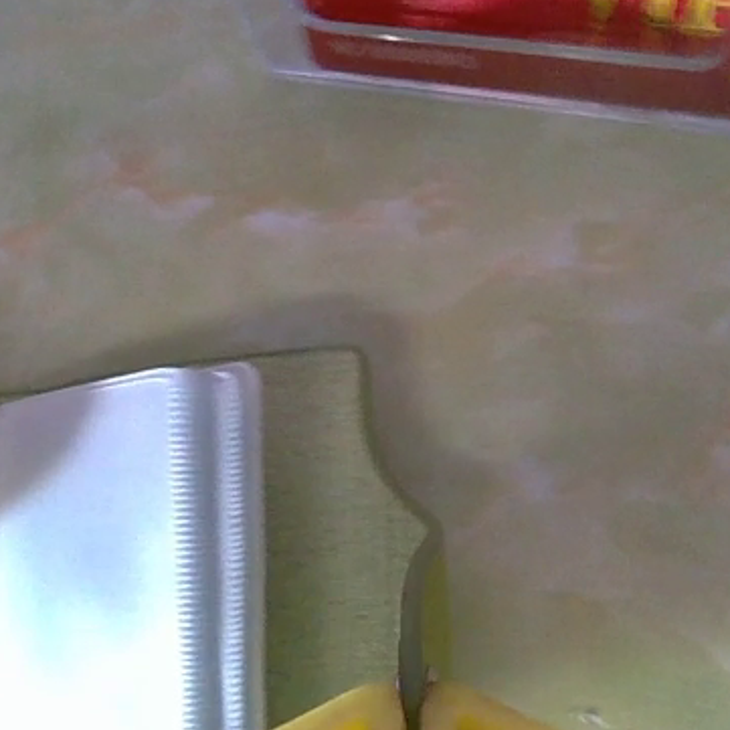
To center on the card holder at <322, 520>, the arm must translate left.
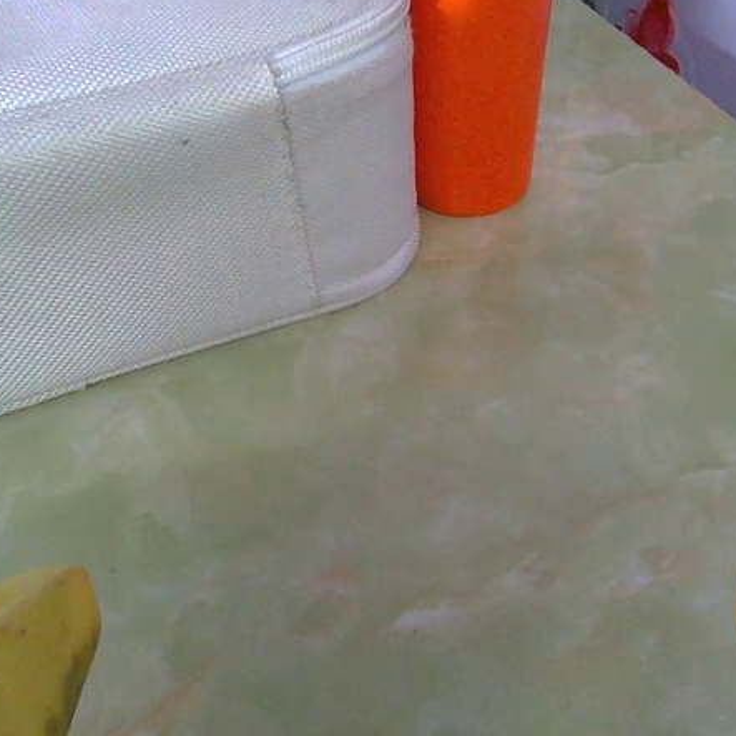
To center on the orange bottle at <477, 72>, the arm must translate right.
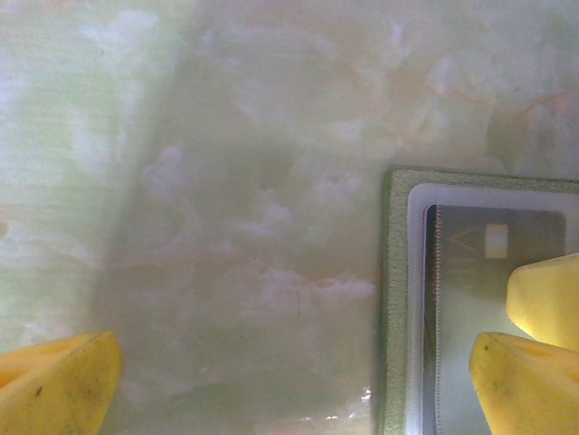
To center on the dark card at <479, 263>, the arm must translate right.
